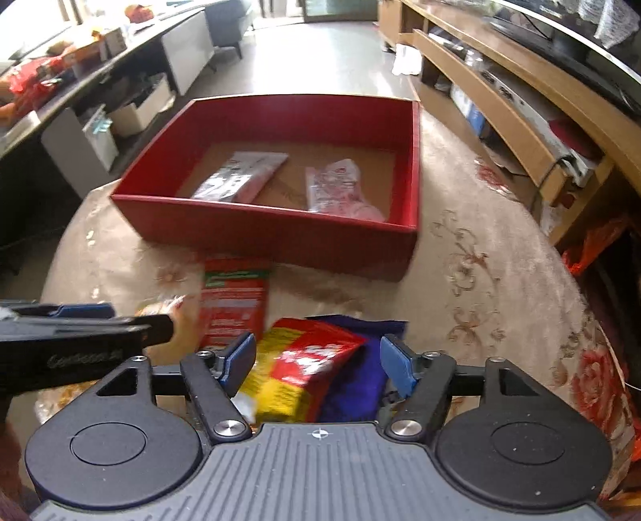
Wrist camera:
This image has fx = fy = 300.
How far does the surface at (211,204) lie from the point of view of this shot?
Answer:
7.9 in.
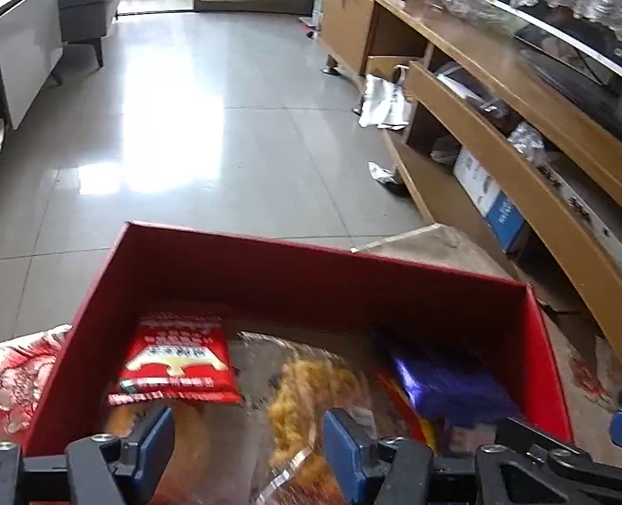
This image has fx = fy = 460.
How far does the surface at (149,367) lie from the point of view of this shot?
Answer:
8.0 in.
